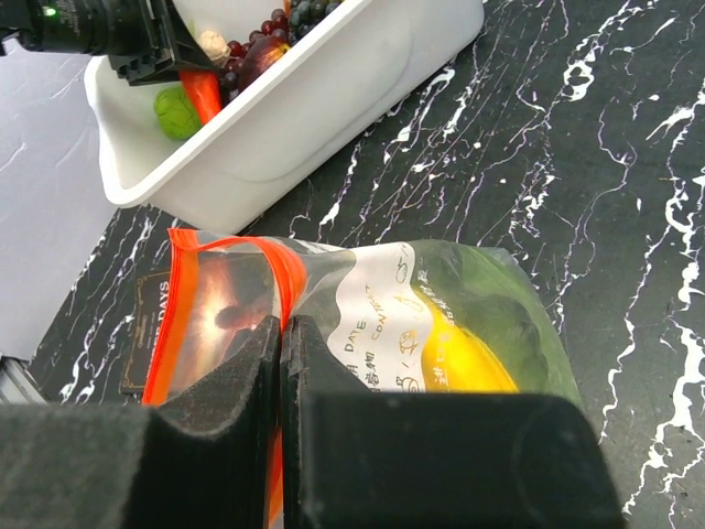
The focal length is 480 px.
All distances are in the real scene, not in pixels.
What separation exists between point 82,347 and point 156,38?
398mm

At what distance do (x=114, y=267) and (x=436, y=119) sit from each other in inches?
18.42

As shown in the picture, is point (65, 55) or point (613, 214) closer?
point (613, 214)

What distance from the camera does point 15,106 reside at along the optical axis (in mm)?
592

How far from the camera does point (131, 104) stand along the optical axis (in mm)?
602

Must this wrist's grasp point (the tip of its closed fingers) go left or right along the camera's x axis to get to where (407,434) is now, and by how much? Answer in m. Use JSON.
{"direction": "right", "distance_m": 0.025}

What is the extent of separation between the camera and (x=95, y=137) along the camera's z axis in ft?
2.23

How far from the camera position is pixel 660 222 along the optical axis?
1.170ft

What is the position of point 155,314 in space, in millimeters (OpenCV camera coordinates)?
(-231, 59, 542)

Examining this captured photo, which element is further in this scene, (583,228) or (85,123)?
(85,123)

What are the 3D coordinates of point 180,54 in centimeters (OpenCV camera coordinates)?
(-18.8, -22.9, 50.6)

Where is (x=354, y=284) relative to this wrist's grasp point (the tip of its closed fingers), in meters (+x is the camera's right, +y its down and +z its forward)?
(0.022, -0.012, 0.019)

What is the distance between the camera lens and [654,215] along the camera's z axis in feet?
1.18

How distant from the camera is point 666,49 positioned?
1.340ft

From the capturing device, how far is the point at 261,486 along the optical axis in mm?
95

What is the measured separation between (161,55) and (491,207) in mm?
365

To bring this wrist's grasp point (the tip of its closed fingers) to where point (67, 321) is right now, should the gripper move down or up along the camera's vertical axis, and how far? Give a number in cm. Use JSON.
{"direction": "down", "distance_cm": 6.2}

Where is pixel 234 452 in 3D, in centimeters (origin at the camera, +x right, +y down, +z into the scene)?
(-1.6, 2.6, 6.3)

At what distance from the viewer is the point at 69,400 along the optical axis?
0.57m

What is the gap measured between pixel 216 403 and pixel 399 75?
45.4 cm

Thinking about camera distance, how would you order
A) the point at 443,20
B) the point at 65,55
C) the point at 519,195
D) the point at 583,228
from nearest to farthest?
the point at 583,228, the point at 519,195, the point at 443,20, the point at 65,55

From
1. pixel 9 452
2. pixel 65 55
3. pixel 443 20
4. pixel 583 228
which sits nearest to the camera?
pixel 9 452

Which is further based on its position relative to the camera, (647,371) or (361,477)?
(647,371)

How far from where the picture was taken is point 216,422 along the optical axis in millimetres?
68

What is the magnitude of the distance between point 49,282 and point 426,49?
62.3 centimetres

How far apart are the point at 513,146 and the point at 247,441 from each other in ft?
1.36

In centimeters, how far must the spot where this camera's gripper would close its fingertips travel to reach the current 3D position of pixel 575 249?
29.7
